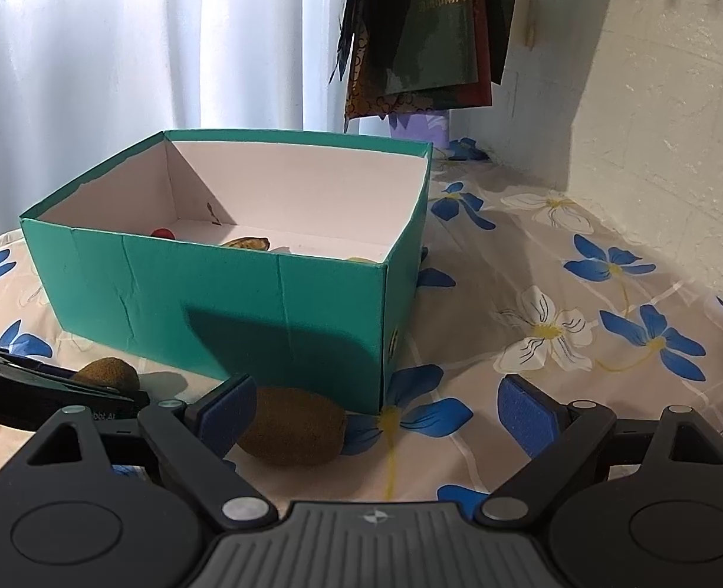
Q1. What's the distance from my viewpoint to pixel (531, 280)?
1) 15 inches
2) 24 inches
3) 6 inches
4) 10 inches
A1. 1

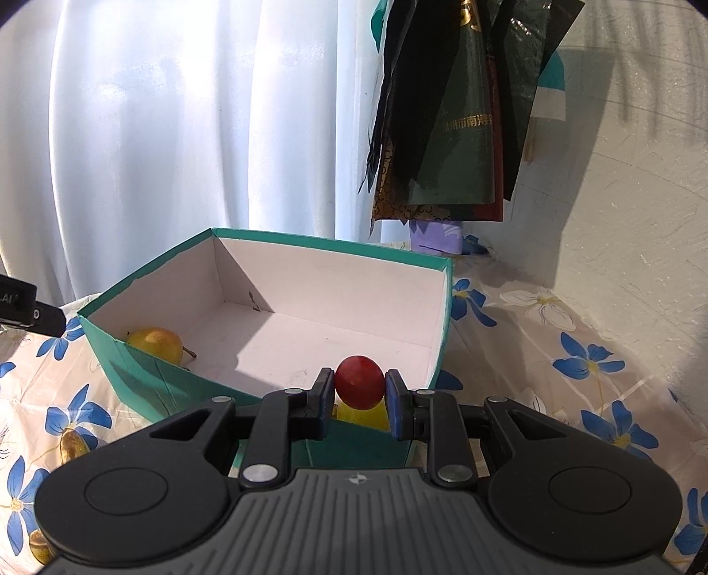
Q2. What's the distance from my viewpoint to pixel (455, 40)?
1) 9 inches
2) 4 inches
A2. 1

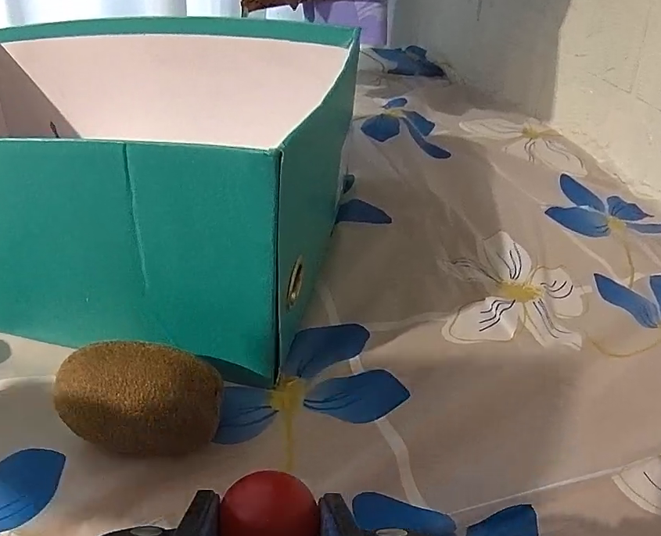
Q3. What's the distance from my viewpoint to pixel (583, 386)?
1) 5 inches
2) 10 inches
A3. 2

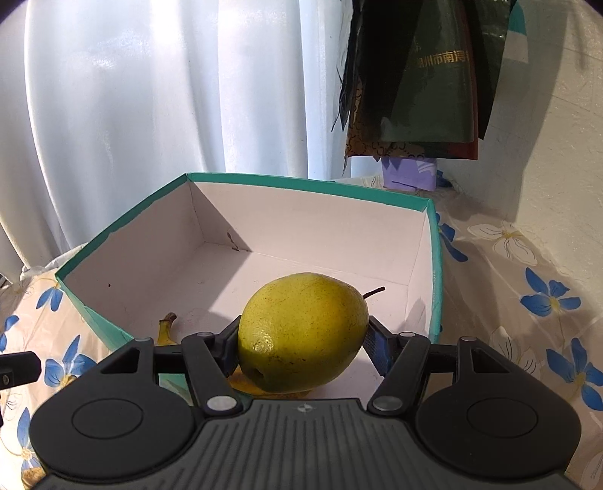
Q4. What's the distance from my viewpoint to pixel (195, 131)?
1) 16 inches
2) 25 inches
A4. 1

